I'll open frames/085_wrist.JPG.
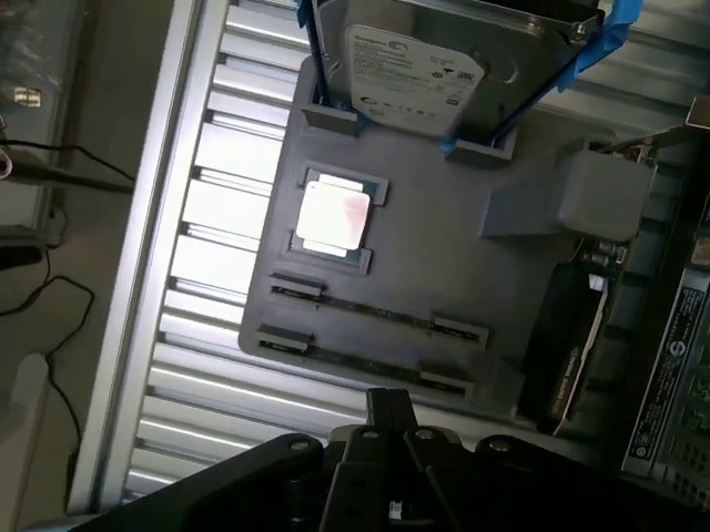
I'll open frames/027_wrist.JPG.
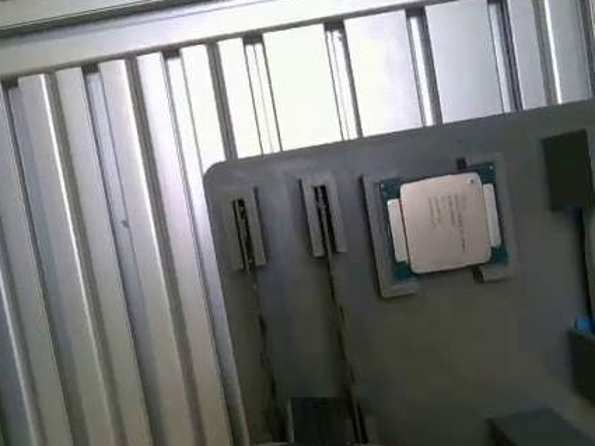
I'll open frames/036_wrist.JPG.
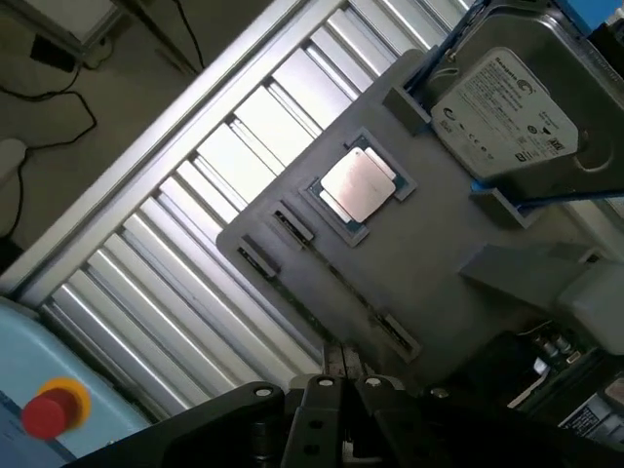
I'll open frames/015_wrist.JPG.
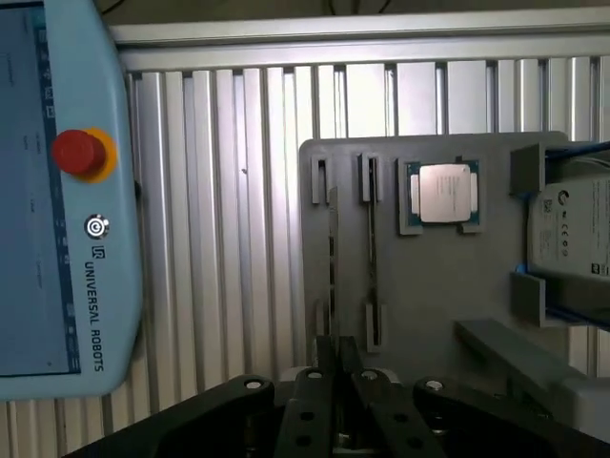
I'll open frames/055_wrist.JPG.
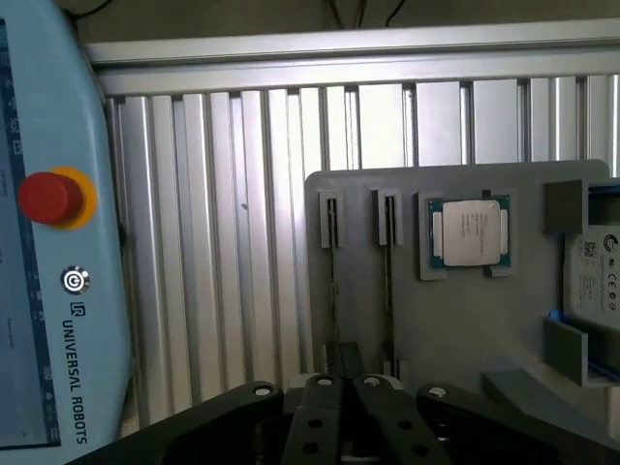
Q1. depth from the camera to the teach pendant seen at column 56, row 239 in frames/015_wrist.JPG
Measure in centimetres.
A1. Relative to the camera, the teach pendant seen at column 56, row 239 in frames/015_wrist.JPG sits at a depth of 26.5 centimetres.

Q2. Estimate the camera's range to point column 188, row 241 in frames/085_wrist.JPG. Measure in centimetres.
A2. From the look of it, point column 188, row 241 in frames/085_wrist.JPG is 30.6 centimetres from the camera.

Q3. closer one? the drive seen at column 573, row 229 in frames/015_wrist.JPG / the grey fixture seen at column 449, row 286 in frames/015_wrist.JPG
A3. Of the drive seen at column 573, row 229 in frames/015_wrist.JPG and the grey fixture seen at column 449, row 286 in frames/015_wrist.JPG, the one in front from the camera's view is the drive.

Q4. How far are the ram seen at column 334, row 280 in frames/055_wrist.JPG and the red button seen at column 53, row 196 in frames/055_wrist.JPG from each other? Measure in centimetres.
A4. The red button seen at column 53, row 196 in frames/055_wrist.JPG lies at a distance from the ram seen at column 334, row 280 in frames/055_wrist.JPG of about 17.4 centimetres.

